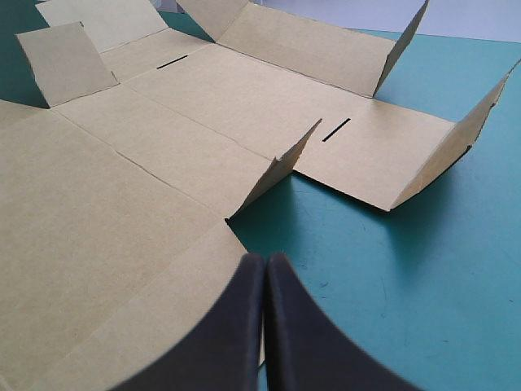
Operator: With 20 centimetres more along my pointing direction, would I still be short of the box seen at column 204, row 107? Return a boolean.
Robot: True
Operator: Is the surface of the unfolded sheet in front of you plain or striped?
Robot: Plain
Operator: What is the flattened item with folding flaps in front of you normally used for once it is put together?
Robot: It is normally folded into a box for holding or shipping things.
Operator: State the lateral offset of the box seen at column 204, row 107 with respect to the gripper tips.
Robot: Left: 7.0 centimetres.
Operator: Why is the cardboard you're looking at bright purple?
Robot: It isn't purple; it's brown.
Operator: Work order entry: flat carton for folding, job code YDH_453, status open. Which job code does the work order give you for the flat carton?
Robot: Job code YDH_453
